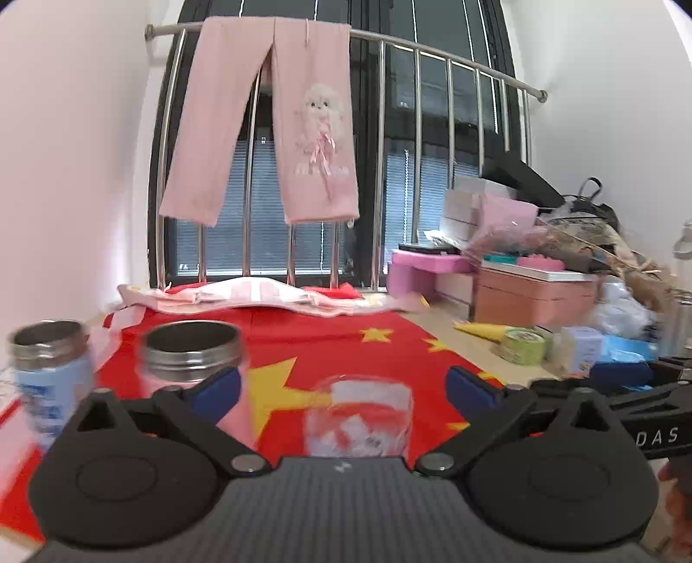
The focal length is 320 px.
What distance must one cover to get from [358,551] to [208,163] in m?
0.867

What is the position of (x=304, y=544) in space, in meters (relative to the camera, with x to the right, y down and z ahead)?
(-0.006, 0.039, 0.038)

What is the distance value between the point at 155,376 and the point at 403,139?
1086 mm

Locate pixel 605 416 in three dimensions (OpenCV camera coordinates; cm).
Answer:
(7.4, 3.6, 6.4)

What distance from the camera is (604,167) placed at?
82.7 centimetres

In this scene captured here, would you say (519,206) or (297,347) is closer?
(297,347)

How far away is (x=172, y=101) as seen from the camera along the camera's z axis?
764 mm

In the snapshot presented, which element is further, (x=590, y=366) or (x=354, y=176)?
(x=354, y=176)

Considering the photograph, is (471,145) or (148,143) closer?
(148,143)

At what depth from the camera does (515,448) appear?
5.9cm

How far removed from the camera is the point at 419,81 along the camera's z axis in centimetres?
93.1

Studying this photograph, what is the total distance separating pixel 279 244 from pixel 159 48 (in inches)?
34.22

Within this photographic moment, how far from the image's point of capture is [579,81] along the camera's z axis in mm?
844

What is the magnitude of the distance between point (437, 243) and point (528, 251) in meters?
0.345

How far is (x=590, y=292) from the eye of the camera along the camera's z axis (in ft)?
1.821

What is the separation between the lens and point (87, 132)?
0.508 metres

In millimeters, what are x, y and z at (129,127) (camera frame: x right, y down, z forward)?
(-663, -494, 738)

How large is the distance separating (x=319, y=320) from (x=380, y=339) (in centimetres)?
15.1

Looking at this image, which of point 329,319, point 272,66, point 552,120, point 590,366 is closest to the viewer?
point 590,366

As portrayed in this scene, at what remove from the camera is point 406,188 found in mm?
1070

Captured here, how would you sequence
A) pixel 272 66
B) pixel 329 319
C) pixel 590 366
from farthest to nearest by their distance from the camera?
pixel 272 66
pixel 329 319
pixel 590 366

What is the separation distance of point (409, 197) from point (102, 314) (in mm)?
1011

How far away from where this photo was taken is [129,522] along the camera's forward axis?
0.034 meters
